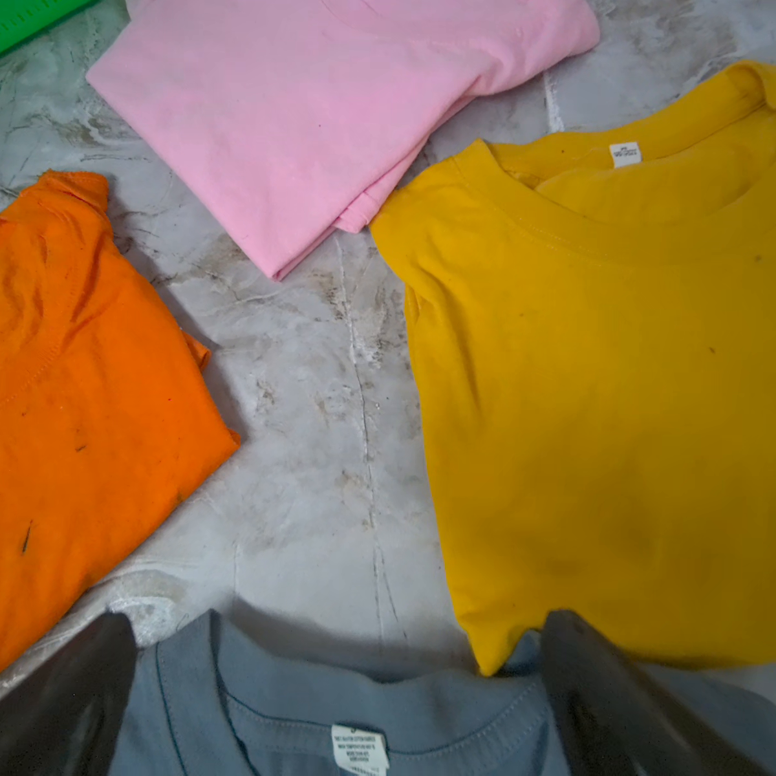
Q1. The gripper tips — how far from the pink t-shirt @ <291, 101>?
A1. 11.2 in.

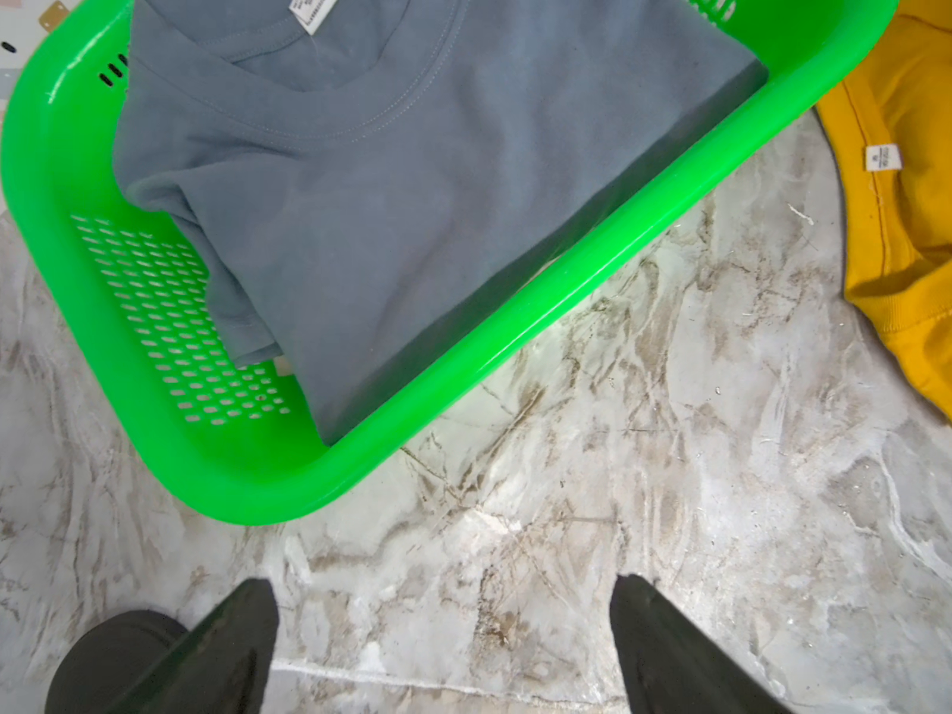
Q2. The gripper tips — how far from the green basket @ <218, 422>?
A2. 6.0 in.

